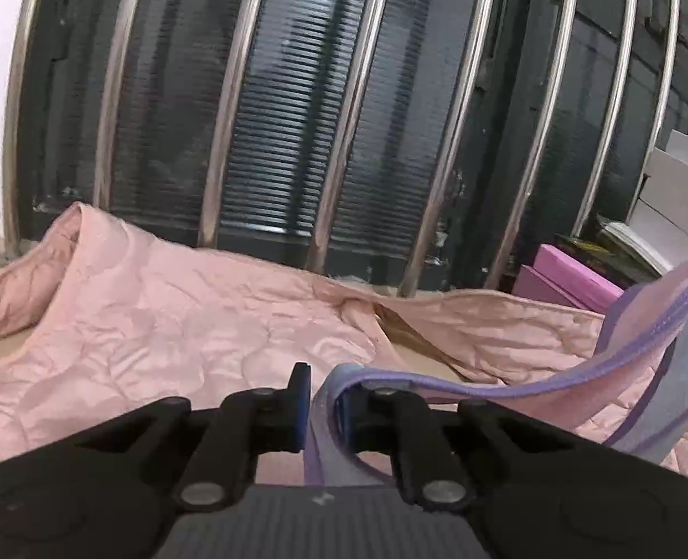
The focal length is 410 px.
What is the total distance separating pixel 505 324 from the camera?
0.370m

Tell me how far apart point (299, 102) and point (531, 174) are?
0.319m

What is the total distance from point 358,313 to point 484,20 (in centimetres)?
37.8

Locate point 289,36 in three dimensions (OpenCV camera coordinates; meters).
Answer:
(-0.066, -0.305, 0.456)

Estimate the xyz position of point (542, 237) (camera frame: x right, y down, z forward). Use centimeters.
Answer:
(30.9, -6.3, 59.1)

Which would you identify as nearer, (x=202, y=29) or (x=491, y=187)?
(x=202, y=29)

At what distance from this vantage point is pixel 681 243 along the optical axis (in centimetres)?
44.6

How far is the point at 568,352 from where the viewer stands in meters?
0.368

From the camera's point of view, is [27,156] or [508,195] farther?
[508,195]

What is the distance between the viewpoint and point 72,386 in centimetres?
26.0

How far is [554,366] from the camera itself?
376mm

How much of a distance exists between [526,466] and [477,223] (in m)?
0.570

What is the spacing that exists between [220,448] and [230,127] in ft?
1.308

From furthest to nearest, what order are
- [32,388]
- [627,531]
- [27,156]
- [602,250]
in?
[602,250] > [27,156] > [32,388] > [627,531]

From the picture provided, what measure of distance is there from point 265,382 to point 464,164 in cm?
43.5

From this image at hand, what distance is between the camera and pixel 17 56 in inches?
11.97

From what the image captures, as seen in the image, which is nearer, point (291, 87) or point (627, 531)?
point (627, 531)

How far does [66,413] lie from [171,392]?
0.087 m

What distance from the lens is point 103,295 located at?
350mm

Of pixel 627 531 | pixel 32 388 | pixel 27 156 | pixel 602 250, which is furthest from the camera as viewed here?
pixel 602 250

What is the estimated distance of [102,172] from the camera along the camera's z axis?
38.7 centimetres

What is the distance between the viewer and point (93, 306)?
339 millimetres

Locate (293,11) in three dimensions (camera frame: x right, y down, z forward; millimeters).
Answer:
(-60, -338, 443)
